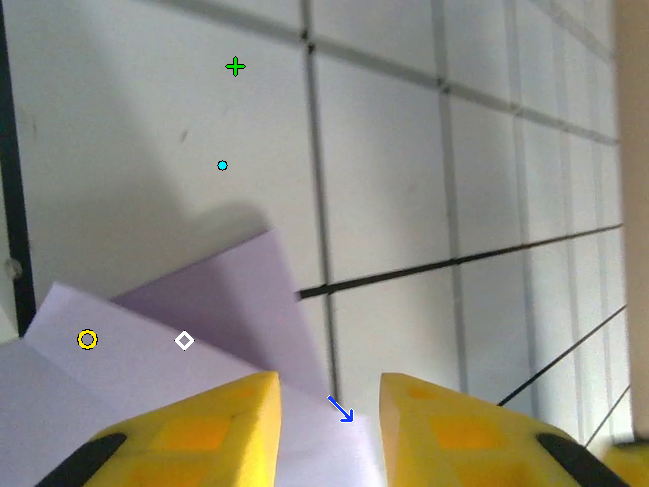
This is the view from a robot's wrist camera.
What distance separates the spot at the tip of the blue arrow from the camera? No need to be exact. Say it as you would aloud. One hundred seventy-one millimetres
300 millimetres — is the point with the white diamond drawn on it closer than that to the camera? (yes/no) Yes
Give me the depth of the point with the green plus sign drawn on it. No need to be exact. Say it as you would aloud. One hundred thirty-nine millimetres
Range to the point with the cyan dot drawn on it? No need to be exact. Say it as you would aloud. One hundred thirty-five millimetres
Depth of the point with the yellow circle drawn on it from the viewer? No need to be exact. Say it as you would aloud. One hundred seven millimetres
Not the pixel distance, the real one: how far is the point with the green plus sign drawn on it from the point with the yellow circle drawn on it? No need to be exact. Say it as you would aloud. Ninety-nine millimetres
